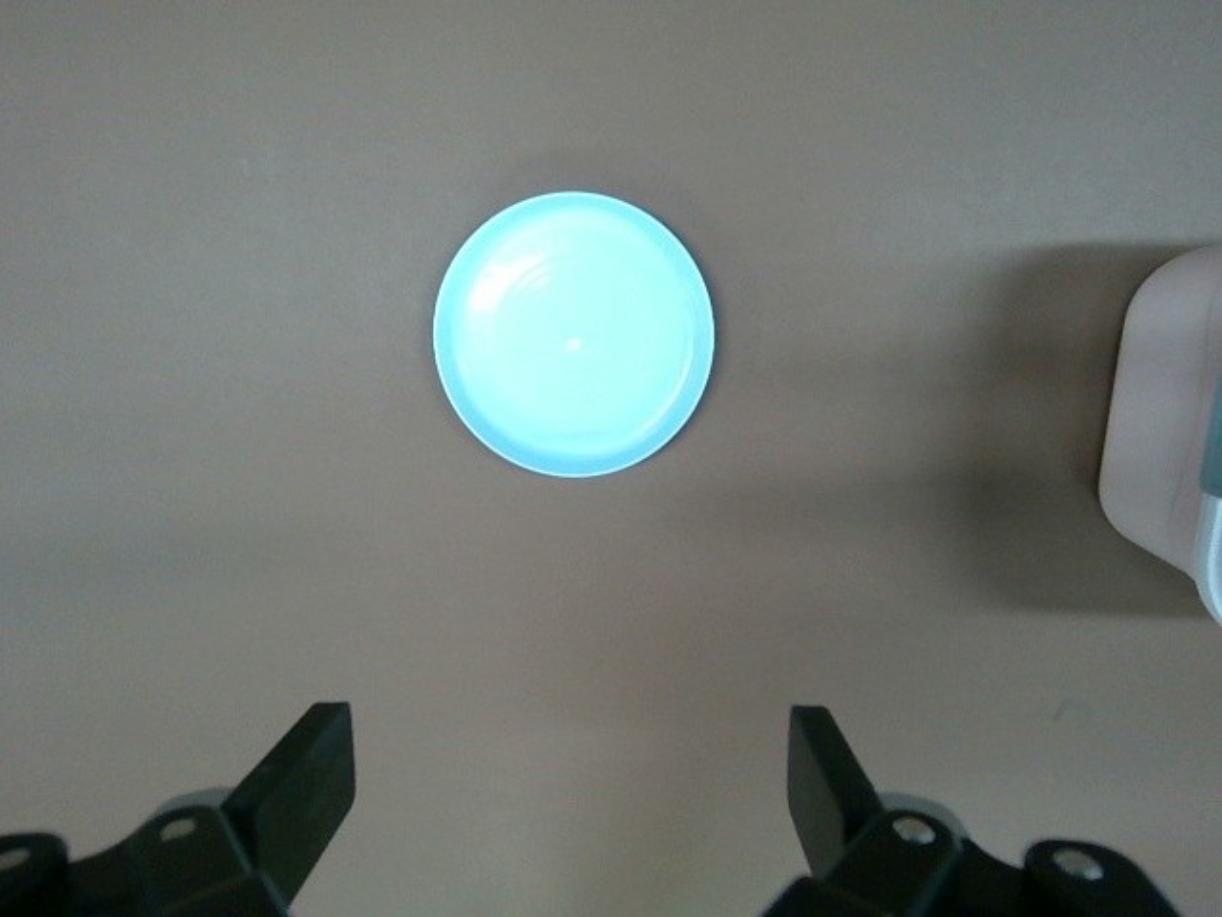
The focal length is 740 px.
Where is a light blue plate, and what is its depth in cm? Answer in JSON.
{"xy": [575, 314], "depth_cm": 49.4}
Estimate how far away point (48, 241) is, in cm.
50.3
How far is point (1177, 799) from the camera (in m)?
0.560
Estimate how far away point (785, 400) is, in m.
0.508
